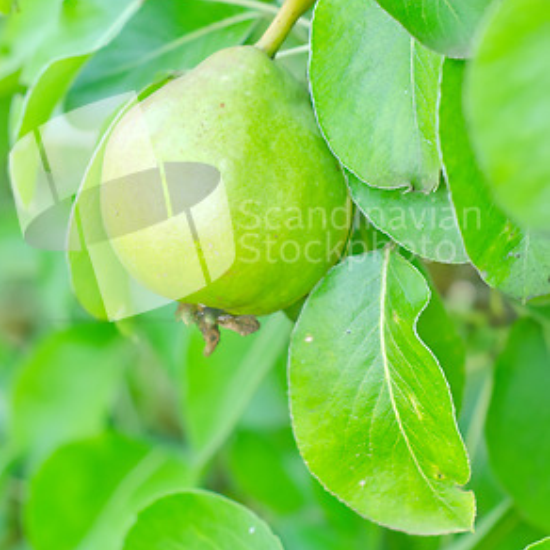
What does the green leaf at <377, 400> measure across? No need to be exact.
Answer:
36 millimeters
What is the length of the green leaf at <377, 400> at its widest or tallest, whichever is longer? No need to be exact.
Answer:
63 millimeters
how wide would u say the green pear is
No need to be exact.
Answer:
57 millimeters
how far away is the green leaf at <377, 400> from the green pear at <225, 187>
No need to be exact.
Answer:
61 millimeters
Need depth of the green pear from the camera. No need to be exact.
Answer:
330 millimeters
